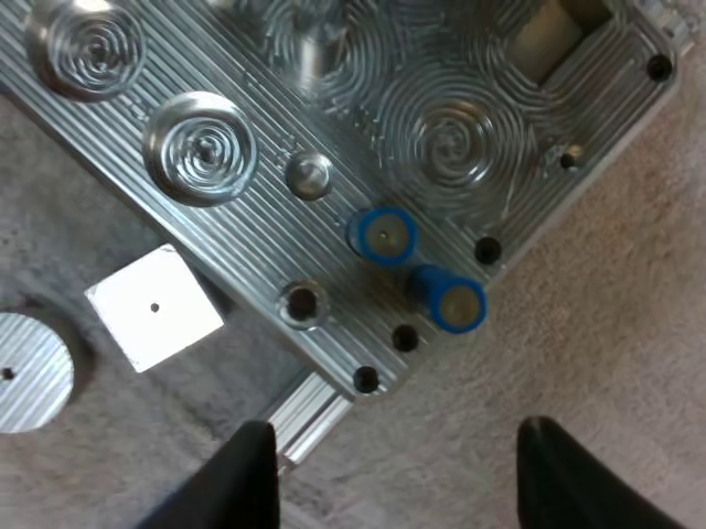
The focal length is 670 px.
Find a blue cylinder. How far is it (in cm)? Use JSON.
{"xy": [455, 302], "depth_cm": 21.0}
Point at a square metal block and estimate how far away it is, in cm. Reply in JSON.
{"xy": [152, 305], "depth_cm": 27.3}
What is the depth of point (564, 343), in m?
0.323
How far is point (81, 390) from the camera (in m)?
0.298
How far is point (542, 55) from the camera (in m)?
0.258
